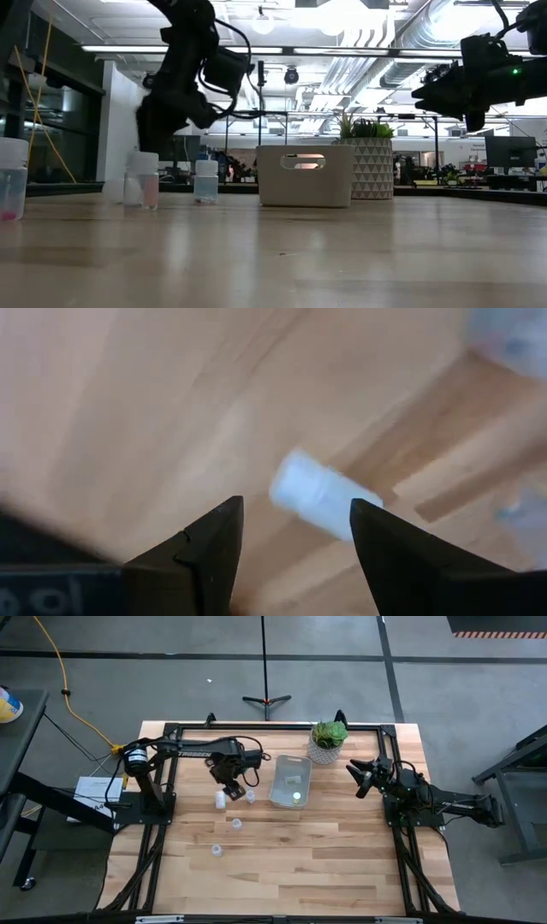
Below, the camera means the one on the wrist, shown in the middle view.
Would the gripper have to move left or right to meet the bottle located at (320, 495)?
Right.

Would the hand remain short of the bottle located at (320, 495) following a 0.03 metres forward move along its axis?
Yes.

